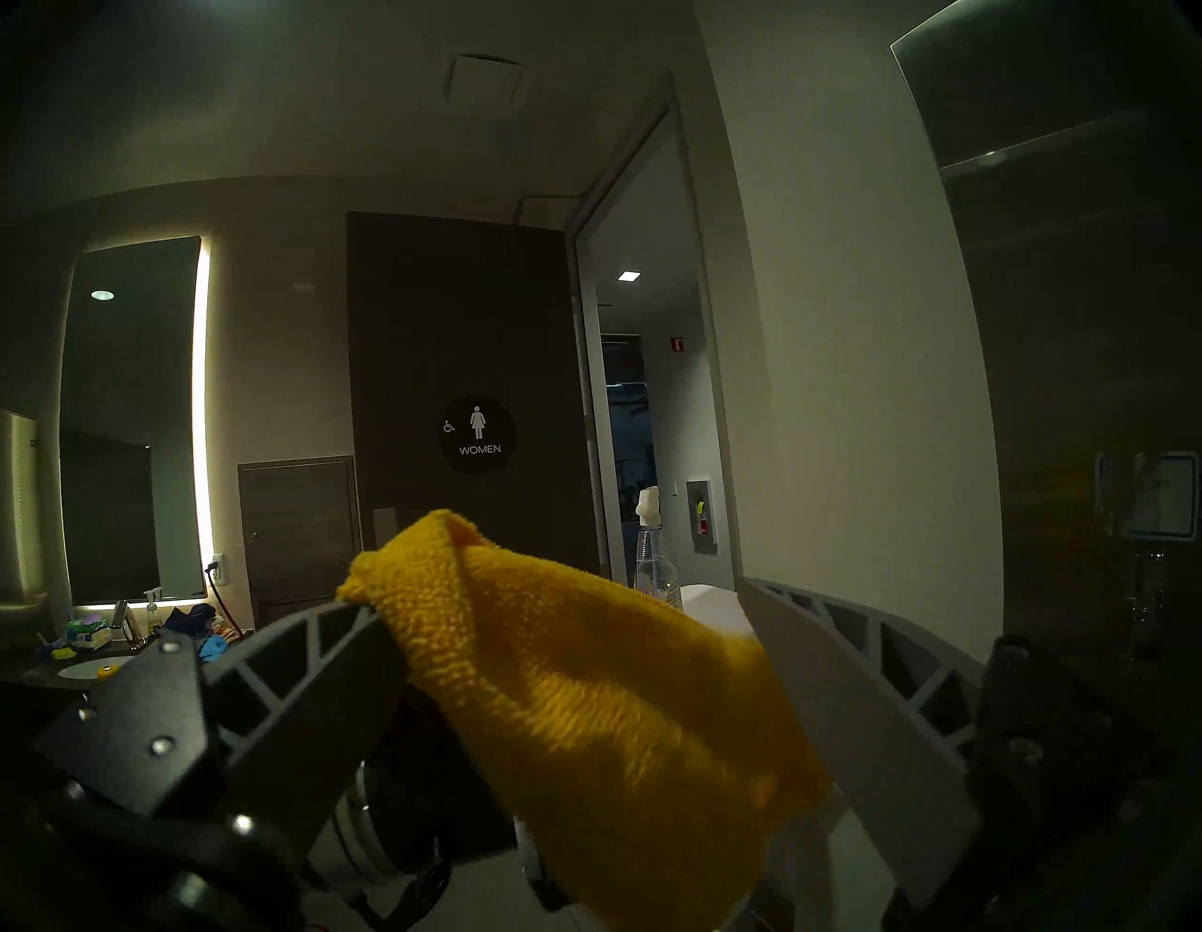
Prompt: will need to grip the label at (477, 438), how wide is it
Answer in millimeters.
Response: ~293mm

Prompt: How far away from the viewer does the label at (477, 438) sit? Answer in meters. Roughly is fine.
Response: ~1.75m

